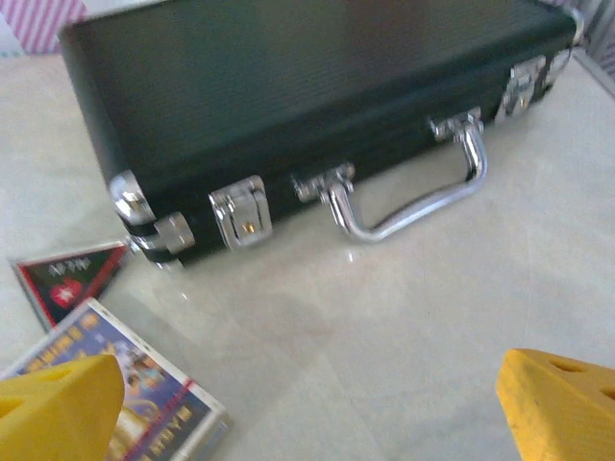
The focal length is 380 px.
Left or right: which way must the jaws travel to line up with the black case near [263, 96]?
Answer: left
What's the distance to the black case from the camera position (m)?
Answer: 0.198
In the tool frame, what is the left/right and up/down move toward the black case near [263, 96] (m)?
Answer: 0.023 left / 0.049 up
